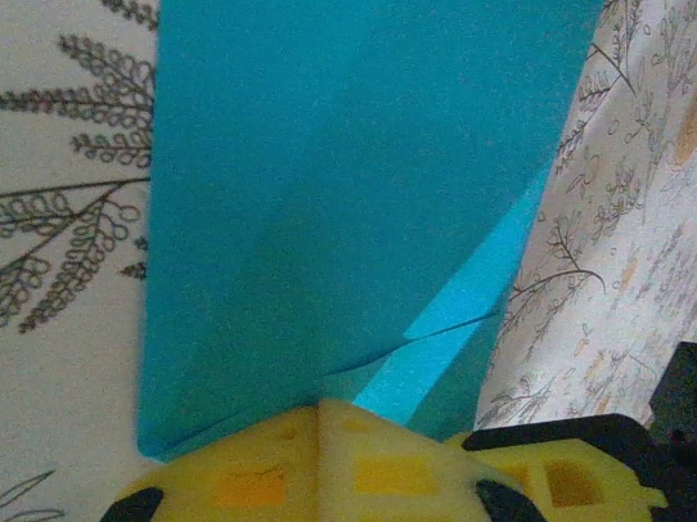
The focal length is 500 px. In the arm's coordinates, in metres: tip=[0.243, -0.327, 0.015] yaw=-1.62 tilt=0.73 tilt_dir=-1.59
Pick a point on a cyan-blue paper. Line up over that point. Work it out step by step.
Cyan-blue paper: at (363, 91)
Going straight down, the gripper lands at: (315, 424)
Offset right in the image ≈ 0.008 m
Offset up in the image ≈ 0.059 m
Image right, in the arm's axes = (cos(yaw), sin(yaw)) = (cos(-1.62), sin(-1.62)) = (-0.049, -0.999)
Image up, in the arm's axes = (-sin(yaw), cos(yaw)) = (0.999, -0.049)
Move = offset right × image right + offset up × image up = 0.008 × (-0.049, -0.999) + 0.059 × (0.999, -0.049) = (0.059, -0.011) m
New position = tip + move = (0.243, -0.327) + (0.059, -0.011) = (0.302, -0.338) m
Length of the move = √(0.059² + (-0.011)²) = 0.060 m
Lined up before the move (within 0.02 m)? 0.060 ≥ 0.02, so no
